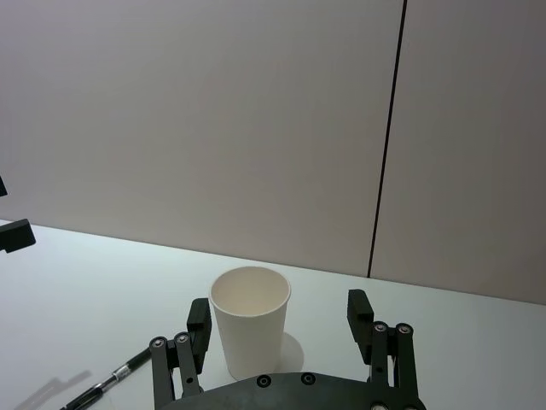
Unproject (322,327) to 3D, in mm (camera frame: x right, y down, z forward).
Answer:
(70, 171, 471)

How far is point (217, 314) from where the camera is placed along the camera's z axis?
34.5cm

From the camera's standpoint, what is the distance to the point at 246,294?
1.344ft

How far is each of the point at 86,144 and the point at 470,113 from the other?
63.3 centimetres

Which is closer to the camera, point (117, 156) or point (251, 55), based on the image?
point (251, 55)

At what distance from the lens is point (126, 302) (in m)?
0.519

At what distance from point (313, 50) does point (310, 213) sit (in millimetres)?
244

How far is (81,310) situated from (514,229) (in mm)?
643

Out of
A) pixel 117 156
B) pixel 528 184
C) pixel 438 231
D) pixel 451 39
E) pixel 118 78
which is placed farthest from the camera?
pixel 117 156

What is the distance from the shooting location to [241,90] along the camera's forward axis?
0.507 metres

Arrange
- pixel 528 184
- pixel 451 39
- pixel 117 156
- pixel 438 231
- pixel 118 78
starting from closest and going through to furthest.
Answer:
pixel 451 39 → pixel 528 184 → pixel 438 231 → pixel 118 78 → pixel 117 156

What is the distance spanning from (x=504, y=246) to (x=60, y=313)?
662 millimetres

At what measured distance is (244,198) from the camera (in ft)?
1.906

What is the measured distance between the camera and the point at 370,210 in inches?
20.58

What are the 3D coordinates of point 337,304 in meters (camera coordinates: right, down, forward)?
(0.100, 0.151, 0.511)

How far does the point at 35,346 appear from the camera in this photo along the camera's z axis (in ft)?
1.465

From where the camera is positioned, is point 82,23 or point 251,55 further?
point 82,23

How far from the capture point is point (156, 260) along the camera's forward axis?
624 millimetres

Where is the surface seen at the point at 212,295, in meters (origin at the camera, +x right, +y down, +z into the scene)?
(-0.065, 0.099, 0.369)

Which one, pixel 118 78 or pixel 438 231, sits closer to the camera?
pixel 438 231

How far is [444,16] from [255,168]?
325 mm

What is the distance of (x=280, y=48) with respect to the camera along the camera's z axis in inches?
18.40

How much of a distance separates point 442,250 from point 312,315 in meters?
0.223
